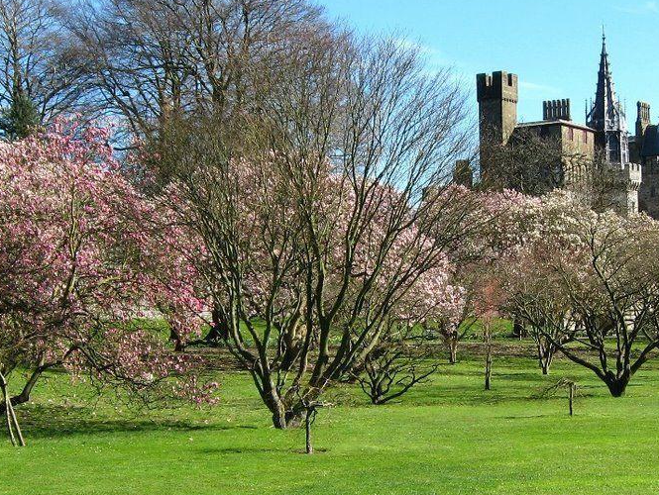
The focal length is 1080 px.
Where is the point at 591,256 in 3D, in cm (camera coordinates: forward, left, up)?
(4002, -974, -35)

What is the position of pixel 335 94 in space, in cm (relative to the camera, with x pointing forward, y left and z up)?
(2108, -12, 301)

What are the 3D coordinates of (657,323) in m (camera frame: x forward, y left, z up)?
(38.81, -11.84, -2.73)

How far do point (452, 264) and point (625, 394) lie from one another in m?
6.69

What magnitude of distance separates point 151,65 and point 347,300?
18.1m

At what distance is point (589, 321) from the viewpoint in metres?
36.0

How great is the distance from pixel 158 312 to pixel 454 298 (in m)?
12.3

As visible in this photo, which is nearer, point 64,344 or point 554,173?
point 64,344

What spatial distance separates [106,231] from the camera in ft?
81.6

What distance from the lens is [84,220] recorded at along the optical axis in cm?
2515

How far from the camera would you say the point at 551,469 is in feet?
53.4

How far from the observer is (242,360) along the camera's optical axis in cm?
2307

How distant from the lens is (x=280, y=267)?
25.1 m

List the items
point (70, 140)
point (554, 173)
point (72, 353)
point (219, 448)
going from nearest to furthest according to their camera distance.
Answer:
point (219, 448) → point (72, 353) → point (70, 140) → point (554, 173)

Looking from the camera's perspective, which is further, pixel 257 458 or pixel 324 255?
pixel 324 255

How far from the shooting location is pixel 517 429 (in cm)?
2276

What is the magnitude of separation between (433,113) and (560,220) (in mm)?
35146

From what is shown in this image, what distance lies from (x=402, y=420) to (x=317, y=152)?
7.50m

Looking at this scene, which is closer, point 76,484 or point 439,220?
point 76,484

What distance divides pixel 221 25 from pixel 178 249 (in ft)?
64.8

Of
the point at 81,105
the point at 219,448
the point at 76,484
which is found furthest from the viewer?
the point at 81,105

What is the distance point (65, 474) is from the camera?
56.1 feet

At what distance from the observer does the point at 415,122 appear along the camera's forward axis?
2158 centimetres
